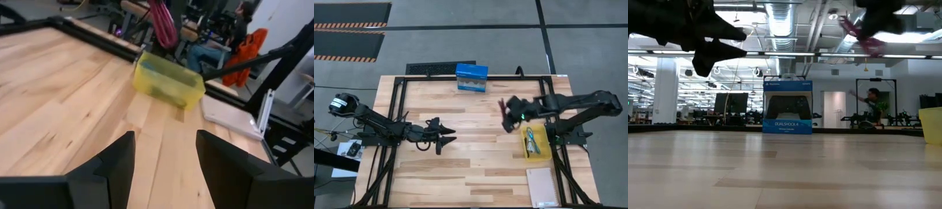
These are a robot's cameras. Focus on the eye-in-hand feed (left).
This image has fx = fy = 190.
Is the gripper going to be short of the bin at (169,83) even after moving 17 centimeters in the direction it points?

Yes.

